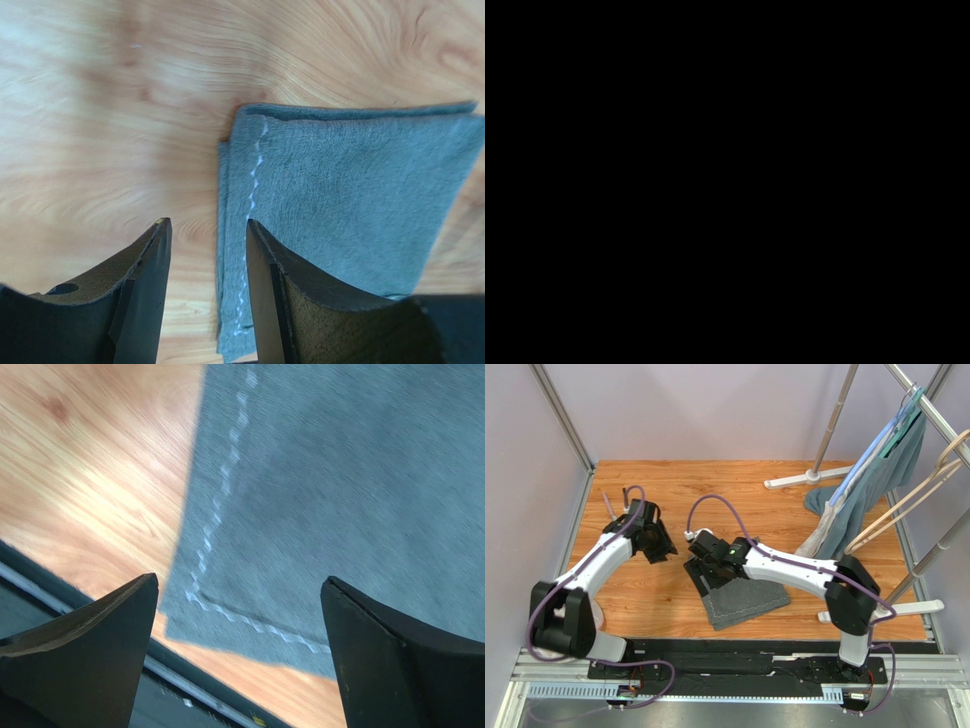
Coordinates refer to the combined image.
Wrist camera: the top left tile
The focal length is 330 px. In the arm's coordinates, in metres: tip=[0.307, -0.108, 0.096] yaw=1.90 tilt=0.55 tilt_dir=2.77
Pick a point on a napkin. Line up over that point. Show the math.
Napkin: at (353, 189)
Where the gripper would land: (164, 161)
Offset right in the picture ≈ 0.171 m
Offset up in the picture ≈ -0.051 m
Picture right, in the arm's axes = (cos(yaw), sin(yaw)) = (cos(1.90), sin(1.90)) = (-0.323, 0.946)
Picture up, in the arm's axes = (-sin(yaw), cos(yaw)) = (-0.946, -0.323)
Move = offset right × picture right + offset up × picture up = 0.171 × (-0.323, 0.946) + (-0.051) × (-0.946, -0.323) = (-0.007, 0.178) m
New position = tip + move = (0.307, -0.108) + (-0.007, 0.178) = (0.300, 0.070) m
Distance to move = √((-0.007)² + 0.178²) = 0.178 m
Lined up to begin with (within 0.02 m)? 0.178 ≥ 0.02, so no
